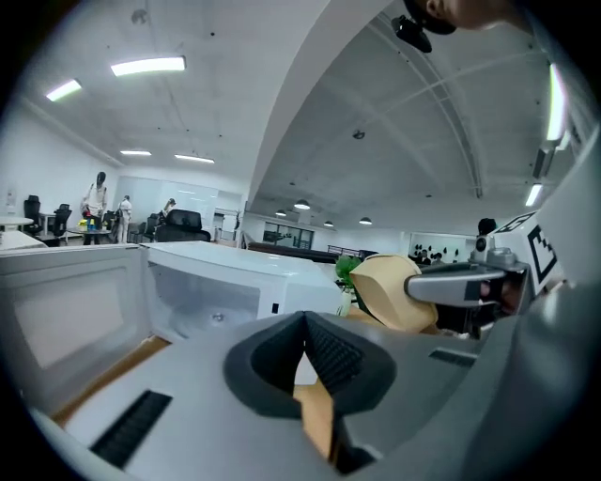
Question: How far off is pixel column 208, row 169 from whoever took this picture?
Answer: approx. 161.9 in

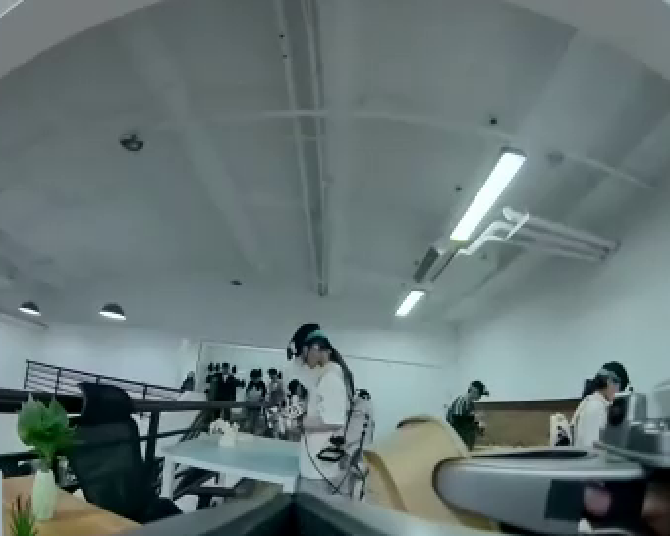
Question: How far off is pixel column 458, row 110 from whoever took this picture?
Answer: approx. 89.2 in

